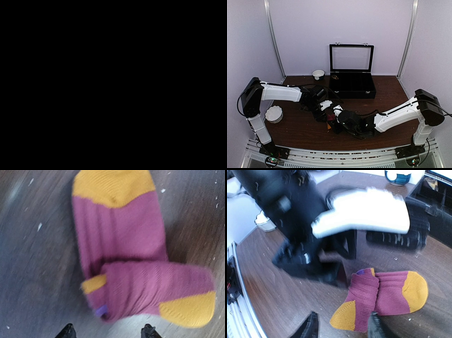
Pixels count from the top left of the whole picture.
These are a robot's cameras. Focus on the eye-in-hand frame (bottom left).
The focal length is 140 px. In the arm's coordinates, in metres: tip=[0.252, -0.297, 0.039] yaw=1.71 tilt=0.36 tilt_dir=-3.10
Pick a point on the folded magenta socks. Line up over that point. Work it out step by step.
Folded magenta socks: pixel (128, 266)
Going straight down, the gripper lands at: (107, 313)
Offset right in the image ≈ 0.014 m
Offset up in the image ≈ 0.048 m
Image right, in the arm's axes = (cos(yaw), sin(yaw)) = (cos(1.71), sin(1.71)) = (-0.139, 0.990)
Image up, in the arm's axes = (-sin(yaw), cos(yaw)) = (-0.990, -0.139)
Move = offset right × image right + offset up × image up = 0.014 × (-0.139, 0.990) + 0.048 × (-0.990, -0.139) = (-0.049, 0.007) m
Target = tip + move = (0.252, -0.297) + (-0.049, 0.007) = (0.203, -0.290) m
Distance to move = √((-0.049)² + 0.007²) = 0.049 m
Lined up to begin with (within 0.02 m)? 0.049 ≥ 0.02, so no
